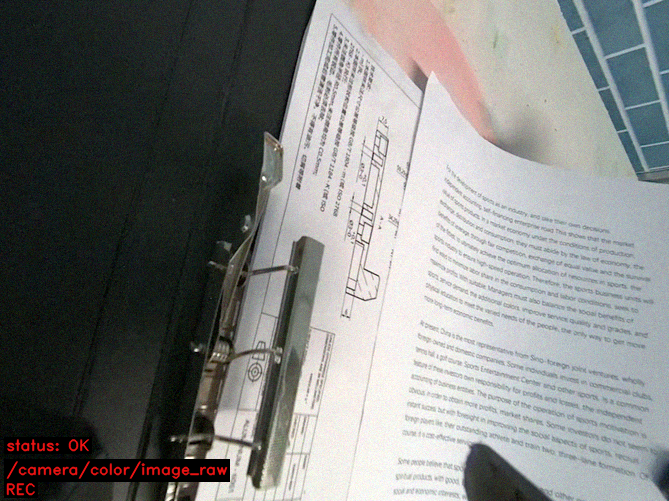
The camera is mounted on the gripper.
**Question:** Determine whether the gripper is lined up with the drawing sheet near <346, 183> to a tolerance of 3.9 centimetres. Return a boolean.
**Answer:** False

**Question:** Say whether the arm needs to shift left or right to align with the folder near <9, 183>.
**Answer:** left

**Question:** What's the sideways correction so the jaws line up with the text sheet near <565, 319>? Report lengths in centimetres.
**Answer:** right: 16.6

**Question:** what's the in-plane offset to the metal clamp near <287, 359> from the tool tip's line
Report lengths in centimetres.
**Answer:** right: 0.2; up: 1.1

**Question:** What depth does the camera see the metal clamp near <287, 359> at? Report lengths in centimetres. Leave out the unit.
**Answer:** 11.0

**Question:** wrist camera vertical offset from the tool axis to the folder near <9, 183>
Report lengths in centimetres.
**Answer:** up: 6.4

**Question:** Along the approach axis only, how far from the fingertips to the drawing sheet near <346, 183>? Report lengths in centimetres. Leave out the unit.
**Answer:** 9.1

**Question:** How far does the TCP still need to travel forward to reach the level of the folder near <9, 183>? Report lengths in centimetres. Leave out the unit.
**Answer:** 2.1

